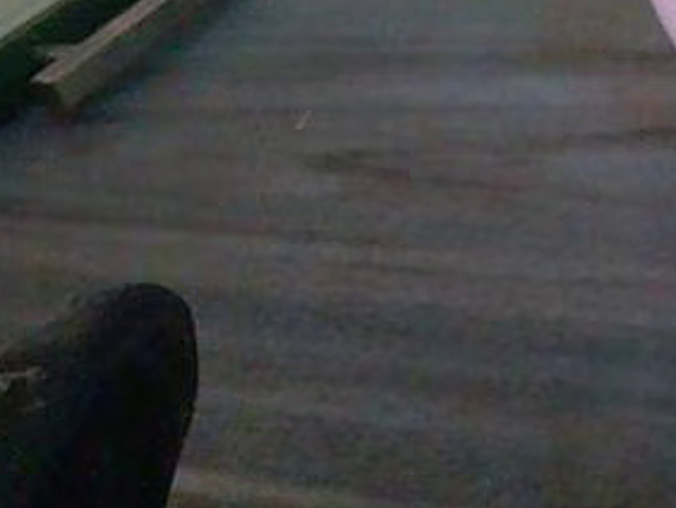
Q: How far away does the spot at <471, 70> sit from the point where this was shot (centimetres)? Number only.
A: 29.3
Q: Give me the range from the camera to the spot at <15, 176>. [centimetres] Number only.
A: 29.7
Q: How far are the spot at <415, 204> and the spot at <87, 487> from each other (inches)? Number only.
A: 6.9
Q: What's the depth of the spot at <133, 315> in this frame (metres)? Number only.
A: 0.092
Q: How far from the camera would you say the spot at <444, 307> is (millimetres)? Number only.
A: 208
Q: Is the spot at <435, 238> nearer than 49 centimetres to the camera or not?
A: yes
